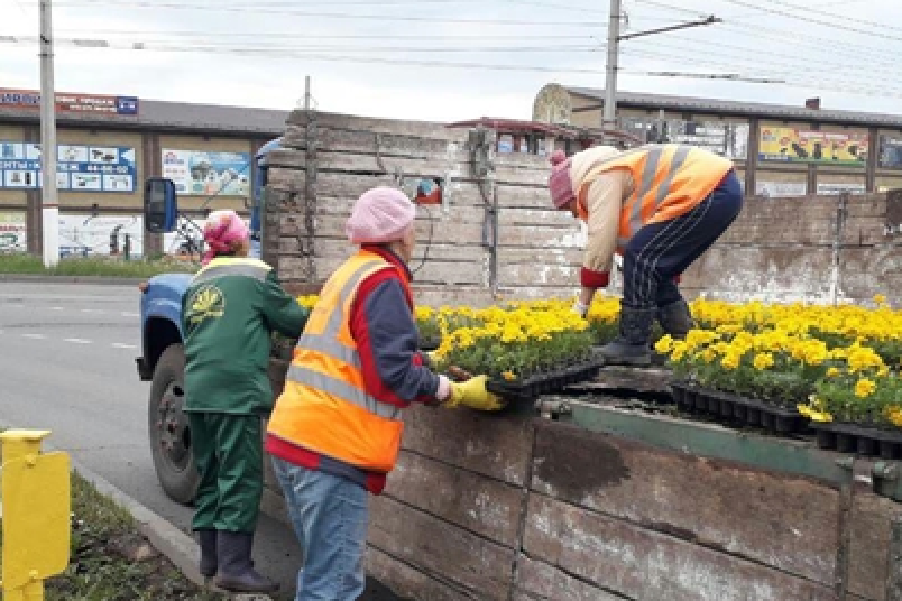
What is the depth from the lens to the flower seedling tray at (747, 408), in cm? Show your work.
Edge pixels: (671, 394), (807, 428)
Real size parallel to the image plane ≈ 37.0 cm
Size in the image = √((807 − 671)² + (428 − 394)²) = 140 px
Focal length ≈ 1170 px
Depth = focal length × real size ÷ size in the image = 1170 × 37.0 ÷ 140 = 309.2 cm
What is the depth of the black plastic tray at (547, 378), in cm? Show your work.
Edge pixels: (486, 388), (605, 364)
Real size parallel to the image plane ≈ 38.7 cm
Size in the image = √((605 − 486)² + (388 − 364)²) = 121 px
Depth = focal length × real size ÷ size in the image = 1170 × 38.7 ÷ 121 = 374.2 cm
